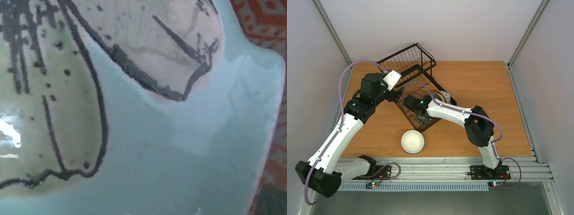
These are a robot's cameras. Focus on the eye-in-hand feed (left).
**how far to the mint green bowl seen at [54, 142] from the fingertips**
About 4.4 centimeters.

